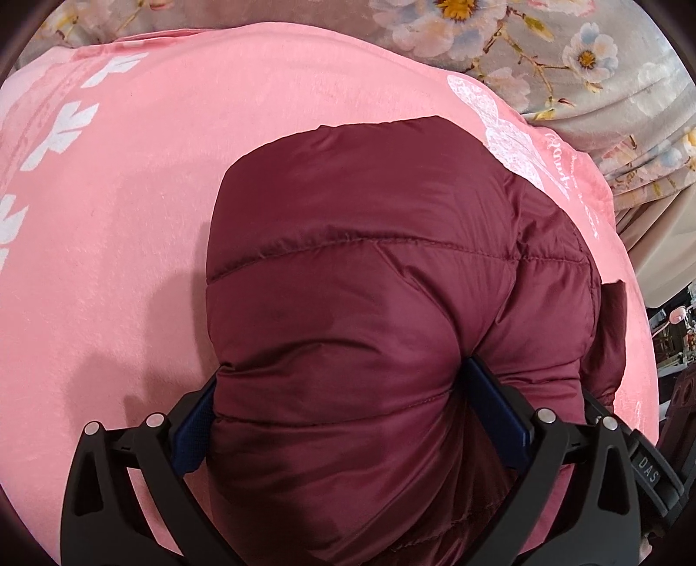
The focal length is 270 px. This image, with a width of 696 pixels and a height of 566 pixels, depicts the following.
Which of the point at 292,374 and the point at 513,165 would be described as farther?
the point at 513,165

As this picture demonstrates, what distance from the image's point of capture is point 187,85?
0.610ft

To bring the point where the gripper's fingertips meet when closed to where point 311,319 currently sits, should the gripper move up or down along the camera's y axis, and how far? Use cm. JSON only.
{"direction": "up", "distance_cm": 2.4}

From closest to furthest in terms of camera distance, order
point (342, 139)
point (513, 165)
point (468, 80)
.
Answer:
point (342, 139), point (513, 165), point (468, 80)

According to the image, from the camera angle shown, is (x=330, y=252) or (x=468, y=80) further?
(x=468, y=80)

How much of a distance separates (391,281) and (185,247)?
0.394ft

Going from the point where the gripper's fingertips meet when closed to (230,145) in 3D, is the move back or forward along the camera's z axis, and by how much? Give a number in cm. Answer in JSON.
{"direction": "forward", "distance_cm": 4.4}

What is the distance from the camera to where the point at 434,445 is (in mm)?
81

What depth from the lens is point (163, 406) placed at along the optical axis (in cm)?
9.4

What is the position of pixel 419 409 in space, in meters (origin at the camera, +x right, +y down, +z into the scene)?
(0.024, 0.043, 0.081)

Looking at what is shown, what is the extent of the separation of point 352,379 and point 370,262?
1.36 inches

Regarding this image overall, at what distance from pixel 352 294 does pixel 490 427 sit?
67mm

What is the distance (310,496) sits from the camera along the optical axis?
6.2 cm

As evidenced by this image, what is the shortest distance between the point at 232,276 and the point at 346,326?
0.046 metres

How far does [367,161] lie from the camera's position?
9.2 centimetres

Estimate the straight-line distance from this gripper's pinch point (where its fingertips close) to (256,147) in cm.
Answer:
16.4

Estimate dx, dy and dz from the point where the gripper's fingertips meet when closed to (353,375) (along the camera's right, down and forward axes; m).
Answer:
(0.002, -0.008, -0.058)

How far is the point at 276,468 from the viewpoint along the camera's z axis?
0.066m

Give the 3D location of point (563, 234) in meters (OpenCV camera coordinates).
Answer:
(0.113, -0.025, 0.105)

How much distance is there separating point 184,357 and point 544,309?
0.167 m

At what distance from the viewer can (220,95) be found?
191 millimetres

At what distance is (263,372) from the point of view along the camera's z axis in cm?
7.7

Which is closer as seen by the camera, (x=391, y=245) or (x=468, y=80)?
(x=391, y=245)

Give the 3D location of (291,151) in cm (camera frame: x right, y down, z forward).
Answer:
(-2.3, -5.3, 9.8)

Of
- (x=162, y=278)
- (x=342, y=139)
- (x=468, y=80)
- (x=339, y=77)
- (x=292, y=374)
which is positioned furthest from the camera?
(x=468, y=80)

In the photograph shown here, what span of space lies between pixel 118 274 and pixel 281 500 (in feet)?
0.462

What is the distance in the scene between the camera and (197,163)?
159 mm
